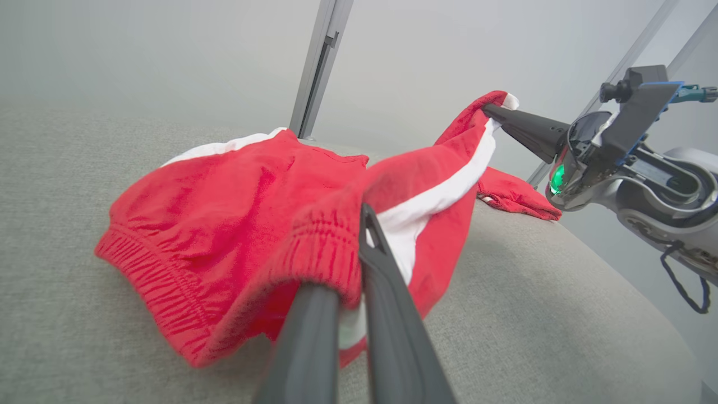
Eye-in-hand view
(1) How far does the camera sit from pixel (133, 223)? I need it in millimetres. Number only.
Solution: 159
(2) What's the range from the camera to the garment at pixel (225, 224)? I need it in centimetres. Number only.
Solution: 16.7
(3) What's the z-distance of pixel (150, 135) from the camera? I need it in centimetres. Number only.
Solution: 28.2
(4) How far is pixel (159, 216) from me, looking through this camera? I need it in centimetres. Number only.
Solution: 16.5
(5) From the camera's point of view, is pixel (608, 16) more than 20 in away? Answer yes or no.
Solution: Yes
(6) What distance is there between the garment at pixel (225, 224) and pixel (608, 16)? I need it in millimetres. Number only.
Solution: 1186
